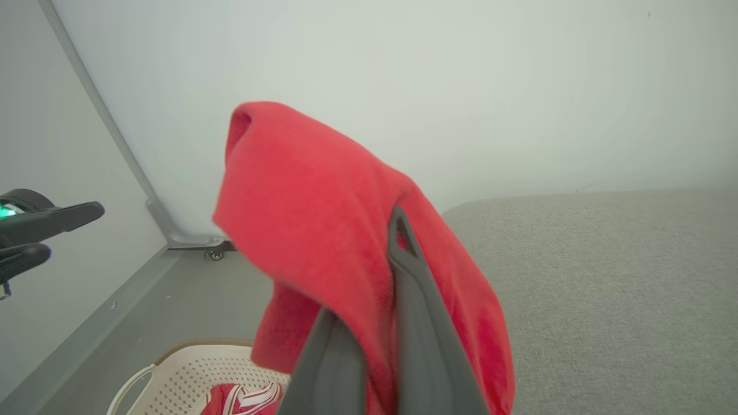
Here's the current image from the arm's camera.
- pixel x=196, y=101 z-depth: 0.767 metres
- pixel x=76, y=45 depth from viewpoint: 0.728 metres
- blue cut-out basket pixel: No blue cut-out basket in this image
